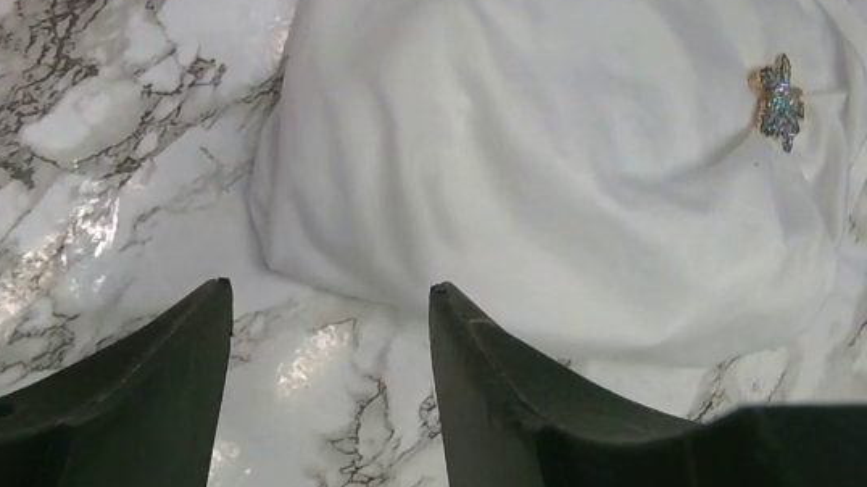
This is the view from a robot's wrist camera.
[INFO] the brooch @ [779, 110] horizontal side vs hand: Right
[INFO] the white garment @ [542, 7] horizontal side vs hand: Right
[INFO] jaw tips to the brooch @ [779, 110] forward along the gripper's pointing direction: 0.135 metres
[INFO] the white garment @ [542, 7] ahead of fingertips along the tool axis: 0.115 metres
